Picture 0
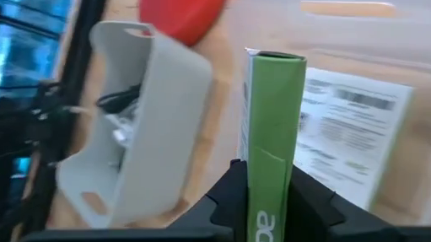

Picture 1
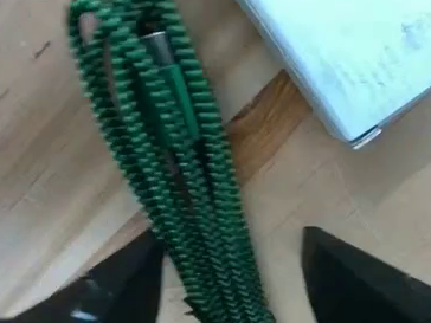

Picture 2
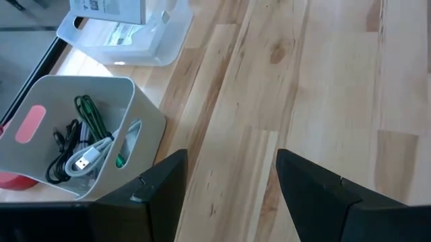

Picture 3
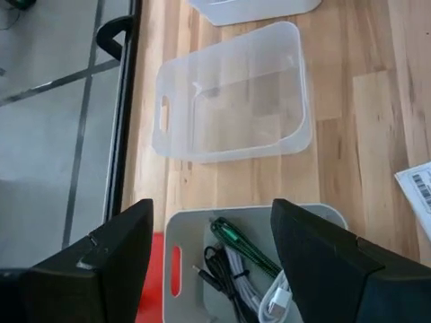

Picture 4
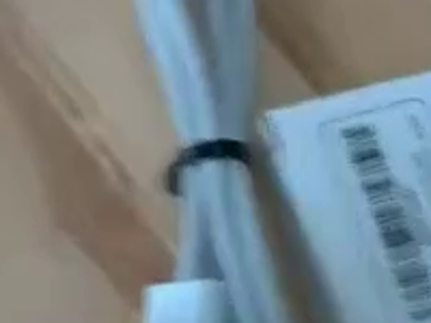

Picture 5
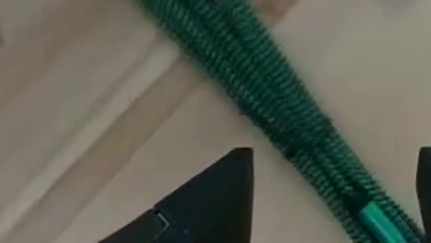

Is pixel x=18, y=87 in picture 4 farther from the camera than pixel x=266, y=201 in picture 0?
Yes.

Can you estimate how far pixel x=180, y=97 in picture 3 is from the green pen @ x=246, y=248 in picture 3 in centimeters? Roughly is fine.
24 centimetres.

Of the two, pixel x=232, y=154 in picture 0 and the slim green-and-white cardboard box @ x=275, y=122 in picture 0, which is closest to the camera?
The slim green-and-white cardboard box @ x=275, y=122 in picture 0.

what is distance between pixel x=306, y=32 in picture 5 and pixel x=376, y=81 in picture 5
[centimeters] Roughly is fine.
3 centimetres.

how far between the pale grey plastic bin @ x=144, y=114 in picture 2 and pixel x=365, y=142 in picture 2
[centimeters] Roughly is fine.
24 centimetres.

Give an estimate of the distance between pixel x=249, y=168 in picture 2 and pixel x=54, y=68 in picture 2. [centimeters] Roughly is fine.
48 centimetres.

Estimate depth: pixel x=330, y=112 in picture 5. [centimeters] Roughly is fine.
17 centimetres.

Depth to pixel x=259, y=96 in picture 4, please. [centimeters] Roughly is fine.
15 centimetres.

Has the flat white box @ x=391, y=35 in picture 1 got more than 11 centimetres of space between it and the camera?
No.

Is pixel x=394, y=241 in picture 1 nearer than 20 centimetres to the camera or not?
Yes.

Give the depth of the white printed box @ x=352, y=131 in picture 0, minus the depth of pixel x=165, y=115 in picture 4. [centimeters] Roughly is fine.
5 centimetres.

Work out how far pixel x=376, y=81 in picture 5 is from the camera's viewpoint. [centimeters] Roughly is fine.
17 centimetres.

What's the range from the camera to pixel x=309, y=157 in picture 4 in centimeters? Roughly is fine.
12 centimetres.

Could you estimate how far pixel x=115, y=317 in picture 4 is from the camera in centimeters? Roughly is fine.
13 centimetres.

